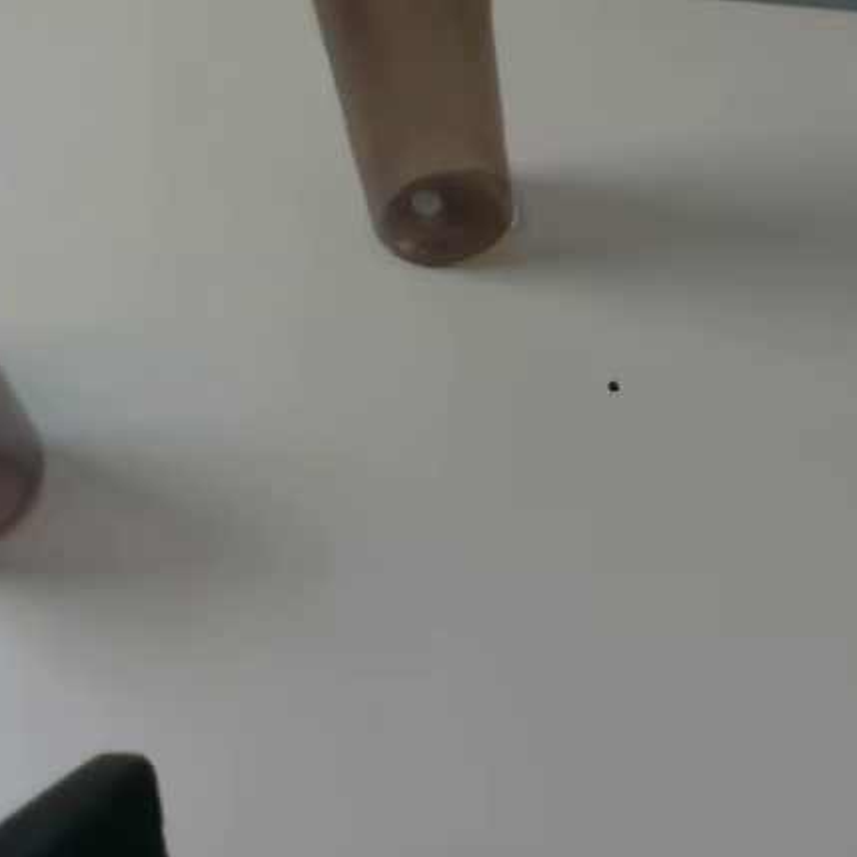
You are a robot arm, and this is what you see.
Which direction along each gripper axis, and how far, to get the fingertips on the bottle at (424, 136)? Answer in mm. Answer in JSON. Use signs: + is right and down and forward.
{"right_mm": -55, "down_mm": -15, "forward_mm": 375}
